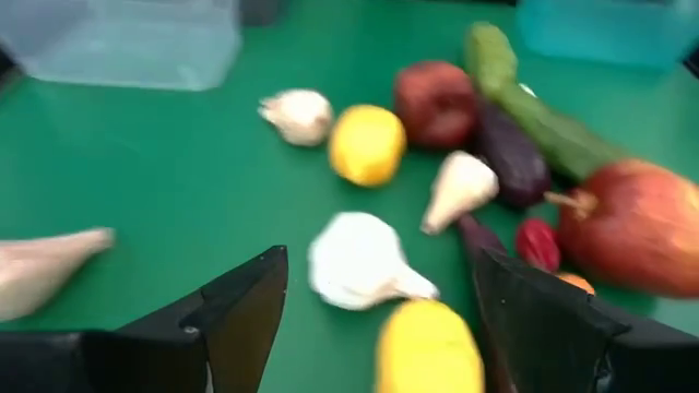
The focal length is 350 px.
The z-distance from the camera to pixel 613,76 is 0.405 m.
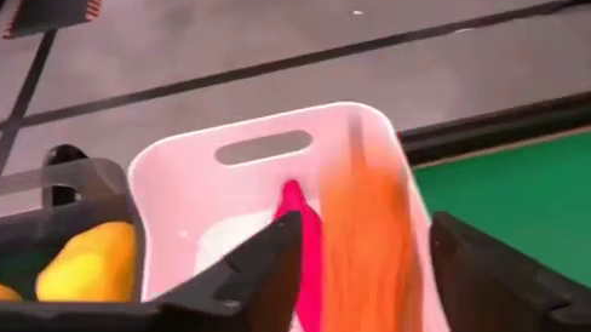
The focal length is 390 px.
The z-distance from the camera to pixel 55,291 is 0.208 m.
